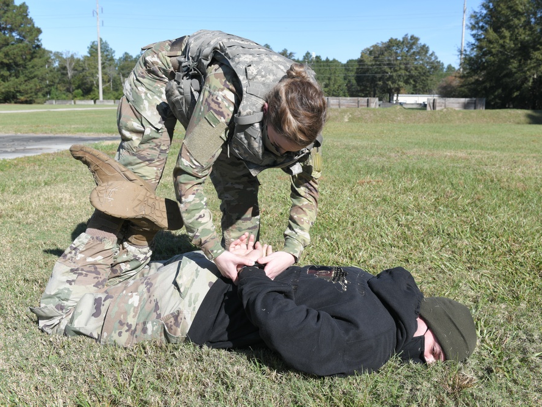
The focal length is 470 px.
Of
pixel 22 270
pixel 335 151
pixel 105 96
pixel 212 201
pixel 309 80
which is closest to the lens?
pixel 309 80

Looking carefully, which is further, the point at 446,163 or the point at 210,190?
the point at 446,163

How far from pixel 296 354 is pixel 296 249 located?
0.78 meters

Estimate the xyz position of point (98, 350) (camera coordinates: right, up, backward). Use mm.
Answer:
(-860, -732, -2369)

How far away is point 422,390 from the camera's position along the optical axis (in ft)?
6.84

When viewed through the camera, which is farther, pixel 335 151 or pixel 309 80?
pixel 335 151

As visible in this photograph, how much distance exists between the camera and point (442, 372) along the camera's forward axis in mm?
2212

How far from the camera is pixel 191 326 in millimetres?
2364

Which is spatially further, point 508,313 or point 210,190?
point 210,190

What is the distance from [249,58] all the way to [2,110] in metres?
41.3

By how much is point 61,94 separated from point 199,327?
78.5 m

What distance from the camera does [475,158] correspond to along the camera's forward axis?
28.5 ft

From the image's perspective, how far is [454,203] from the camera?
494 cm

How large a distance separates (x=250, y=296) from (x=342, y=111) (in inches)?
971

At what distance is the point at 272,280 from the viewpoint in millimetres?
2211

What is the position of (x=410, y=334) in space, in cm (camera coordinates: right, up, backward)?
(66, -62, -222)

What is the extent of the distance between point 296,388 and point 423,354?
2.20ft

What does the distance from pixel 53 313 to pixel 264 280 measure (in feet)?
4.06

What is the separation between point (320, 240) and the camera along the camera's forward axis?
3.99m

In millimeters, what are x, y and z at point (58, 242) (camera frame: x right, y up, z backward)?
(-1828, -335, -4092)

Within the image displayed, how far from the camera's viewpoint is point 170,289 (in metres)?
2.46

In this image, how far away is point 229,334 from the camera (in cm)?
234

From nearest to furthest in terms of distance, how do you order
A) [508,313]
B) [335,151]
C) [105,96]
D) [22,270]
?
[508,313], [22,270], [335,151], [105,96]
